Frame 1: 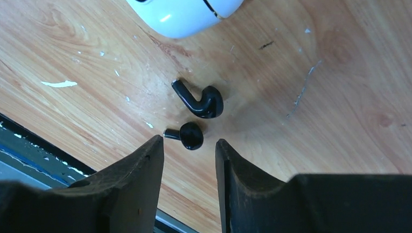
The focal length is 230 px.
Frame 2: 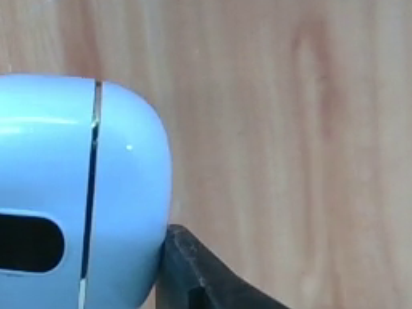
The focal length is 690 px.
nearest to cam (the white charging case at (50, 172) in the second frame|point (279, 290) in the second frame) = the white charging case at (50, 172) in the second frame
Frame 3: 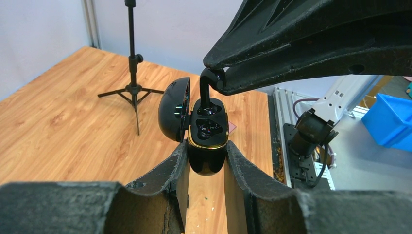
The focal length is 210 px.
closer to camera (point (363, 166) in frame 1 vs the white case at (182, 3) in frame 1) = the white case at (182, 3) in frame 1
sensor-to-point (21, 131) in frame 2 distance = 112 mm
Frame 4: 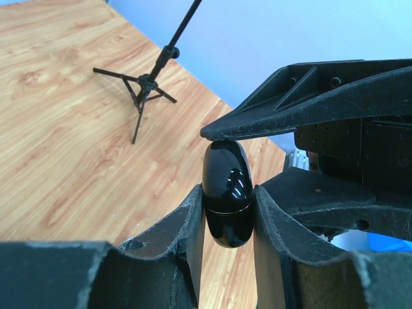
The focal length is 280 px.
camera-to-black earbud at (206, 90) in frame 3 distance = 128 mm
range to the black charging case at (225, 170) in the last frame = 128 mm
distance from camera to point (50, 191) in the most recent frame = 421 mm
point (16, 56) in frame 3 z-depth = 534 mm
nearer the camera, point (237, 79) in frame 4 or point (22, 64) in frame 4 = point (22, 64) in frame 4
